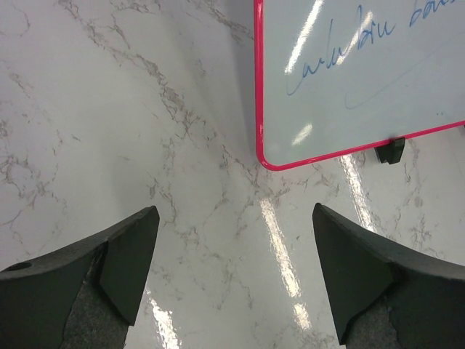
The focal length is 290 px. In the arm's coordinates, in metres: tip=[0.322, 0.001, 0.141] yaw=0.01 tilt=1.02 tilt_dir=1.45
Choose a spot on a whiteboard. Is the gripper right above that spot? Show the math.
Whiteboard: pixel (354, 75)
Where the gripper would land: (206, 212)
Gap right in the image ≈ 0.120 m
Gap up in the image ≈ 0.118 m
Image right, in the arm's axes = (cos(yaw), sin(yaw)) = (cos(0.01), sin(0.01)) = (1.000, 0.010)
Image up, in the arm's axes = (-sin(yaw), cos(yaw)) = (-0.010, 1.000)
Move = gap right × image right + gap up × image up = 0.120 × (1.000, 0.010) + 0.118 × (-0.010, 1.000) = (0.119, 0.119) m
Goal = tip + move = (0.322, 0.001) + (0.119, 0.119) = (0.441, 0.120) m
Length of the move = √(0.119² + 0.119²) = 0.168 m
Lined up (within 0.02 m)? 0.168 ≥ 0.02, so no
